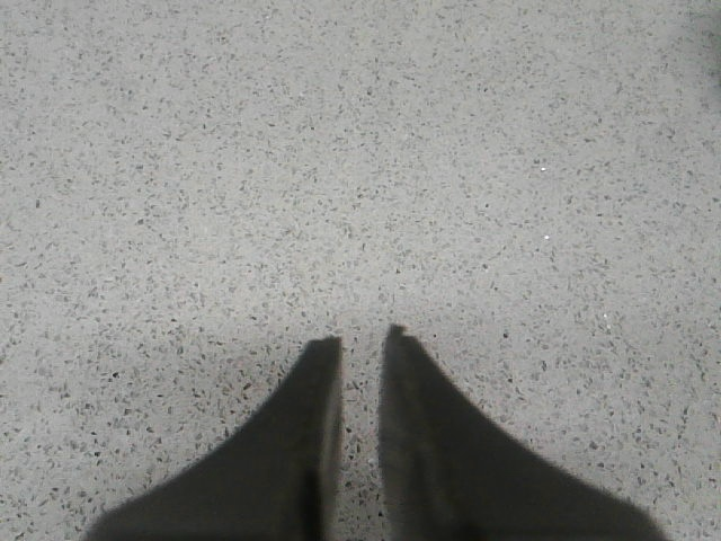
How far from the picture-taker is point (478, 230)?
0.268 meters

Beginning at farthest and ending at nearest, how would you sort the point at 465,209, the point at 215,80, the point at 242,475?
the point at 215,80, the point at 465,209, the point at 242,475

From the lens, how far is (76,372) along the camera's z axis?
0.231 metres

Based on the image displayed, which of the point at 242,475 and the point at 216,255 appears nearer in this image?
the point at 242,475

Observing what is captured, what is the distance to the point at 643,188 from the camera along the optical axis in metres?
0.283

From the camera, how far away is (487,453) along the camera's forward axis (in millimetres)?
74

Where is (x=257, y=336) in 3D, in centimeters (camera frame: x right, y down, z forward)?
(-4.5, 4.0, 24.1)

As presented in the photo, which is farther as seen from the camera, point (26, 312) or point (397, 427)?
point (26, 312)

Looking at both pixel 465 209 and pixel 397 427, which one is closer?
pixel 397 427

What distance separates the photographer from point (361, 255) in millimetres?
259

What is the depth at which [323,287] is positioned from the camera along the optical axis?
25.2cm

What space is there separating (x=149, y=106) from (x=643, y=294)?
0.260 metres

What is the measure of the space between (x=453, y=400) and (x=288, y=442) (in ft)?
0.095

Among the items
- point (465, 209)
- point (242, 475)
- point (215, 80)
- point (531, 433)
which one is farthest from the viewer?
point (215, 80)

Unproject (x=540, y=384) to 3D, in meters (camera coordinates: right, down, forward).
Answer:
(0.077, 0.060, 0.239)

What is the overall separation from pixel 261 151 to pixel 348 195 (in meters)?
0.050

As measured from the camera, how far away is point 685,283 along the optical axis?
26.2 centimetres

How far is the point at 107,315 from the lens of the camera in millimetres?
241

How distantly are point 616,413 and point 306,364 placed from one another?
0.602 ft

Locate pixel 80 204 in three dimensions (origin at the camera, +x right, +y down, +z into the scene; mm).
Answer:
(-132, -19, 262)

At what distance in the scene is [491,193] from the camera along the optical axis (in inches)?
10.89

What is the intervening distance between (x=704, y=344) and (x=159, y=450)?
0.239 metres

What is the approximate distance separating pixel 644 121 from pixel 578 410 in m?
0.164
